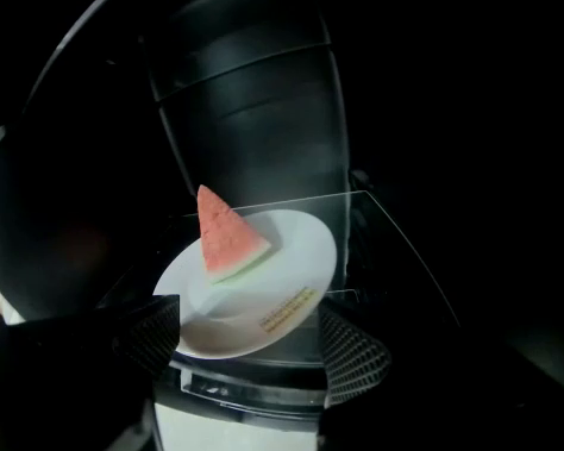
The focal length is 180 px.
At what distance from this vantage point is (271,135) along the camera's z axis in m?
0.25

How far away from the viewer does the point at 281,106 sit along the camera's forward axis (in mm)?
231

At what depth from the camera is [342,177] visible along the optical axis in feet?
0.96

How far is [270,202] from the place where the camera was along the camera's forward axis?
1.028 feet

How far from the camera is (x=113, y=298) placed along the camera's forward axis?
13.8 centimetres

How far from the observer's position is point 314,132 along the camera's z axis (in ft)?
0.83

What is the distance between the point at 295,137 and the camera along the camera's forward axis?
0.841ft

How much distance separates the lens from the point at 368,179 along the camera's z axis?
267 millimetres
